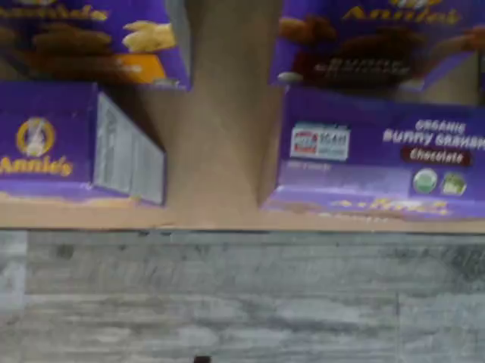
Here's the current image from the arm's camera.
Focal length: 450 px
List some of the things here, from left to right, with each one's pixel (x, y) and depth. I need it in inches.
- purple snack box: [61, 141]; 7.8 in
- purple snack box: [143, 41]; 11.8 in
- purple snack box: [345, 155]; 7.8 in
- purple snack box: [411, 44]; 12.1 in

